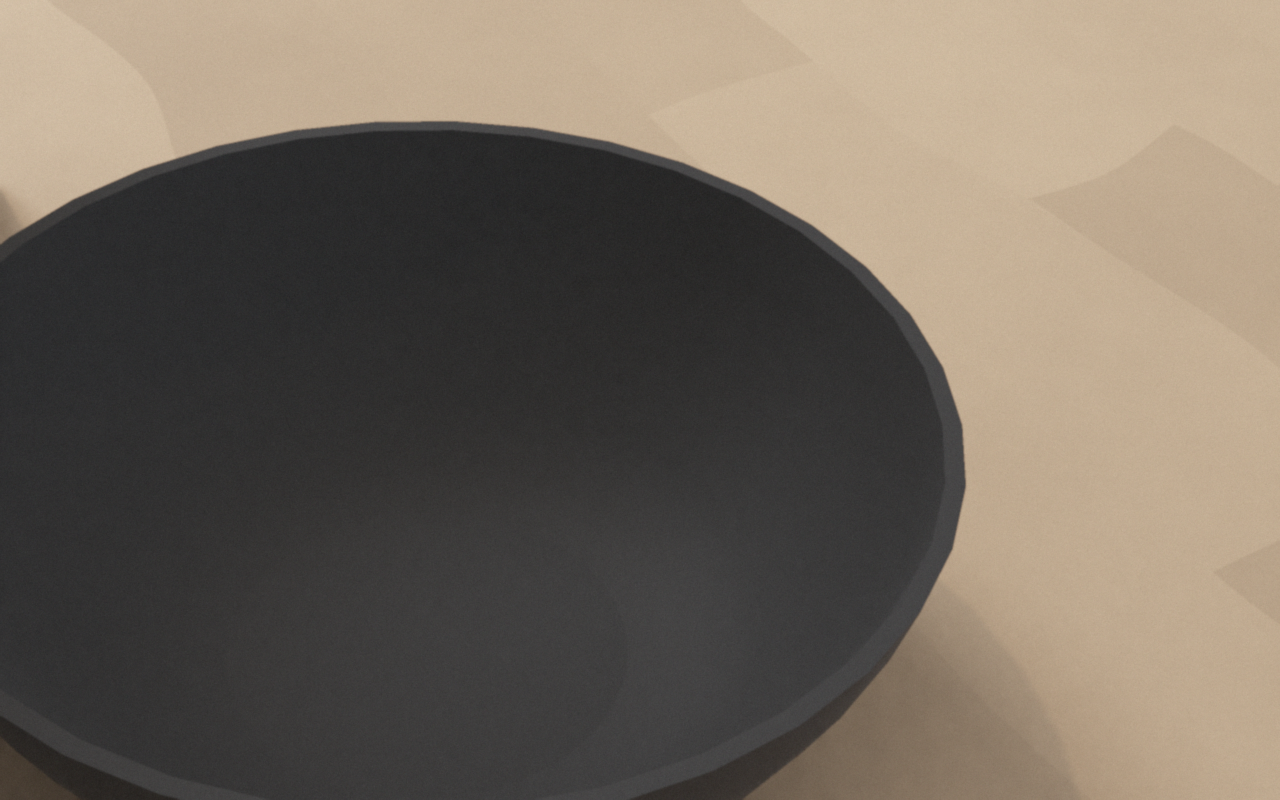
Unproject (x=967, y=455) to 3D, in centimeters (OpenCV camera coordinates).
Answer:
(6.0, 1.0, 40.5)

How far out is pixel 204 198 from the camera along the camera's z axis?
0.374 meters

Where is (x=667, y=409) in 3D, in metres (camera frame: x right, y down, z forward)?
(0.005, 0.002, 0.381)

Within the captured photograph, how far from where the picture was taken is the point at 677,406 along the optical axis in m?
0.381

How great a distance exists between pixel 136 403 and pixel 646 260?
0.090m

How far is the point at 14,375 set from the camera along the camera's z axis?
0.350 metres

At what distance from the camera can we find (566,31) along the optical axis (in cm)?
51.8

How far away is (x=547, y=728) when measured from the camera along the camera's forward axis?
342mm

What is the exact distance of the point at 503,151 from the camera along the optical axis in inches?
15.14

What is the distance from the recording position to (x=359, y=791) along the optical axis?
331 mm

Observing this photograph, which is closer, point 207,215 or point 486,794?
point 486,794

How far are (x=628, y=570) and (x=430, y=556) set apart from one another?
0.033m

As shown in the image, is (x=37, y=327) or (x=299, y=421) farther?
(x=299, y=421)

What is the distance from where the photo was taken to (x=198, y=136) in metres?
0.475

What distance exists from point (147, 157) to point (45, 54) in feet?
0.165

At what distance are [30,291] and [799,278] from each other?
124 mm

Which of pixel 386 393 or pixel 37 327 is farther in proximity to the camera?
pixel 386 393

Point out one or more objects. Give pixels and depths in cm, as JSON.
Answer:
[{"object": "bowl", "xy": [451, 474], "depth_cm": 38.6}]
